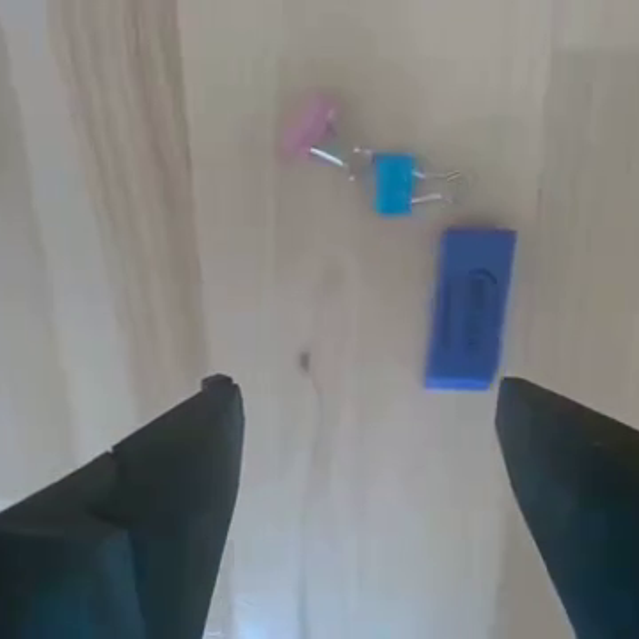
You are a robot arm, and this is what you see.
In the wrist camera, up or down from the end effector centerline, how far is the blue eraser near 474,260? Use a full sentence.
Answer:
In the end effector's frame, the blue eraser near 474,260's up/down displacement from the approach line is 16 millimetres up.
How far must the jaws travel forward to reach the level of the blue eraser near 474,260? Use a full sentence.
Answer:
Along where the gripper points, the separation between its tips and the blue eraser near 474,260 is 55 millimetres.
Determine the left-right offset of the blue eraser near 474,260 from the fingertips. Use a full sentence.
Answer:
To be in line with the blue eraser near 474,260, the fingertips should slide 31 millimetres right.
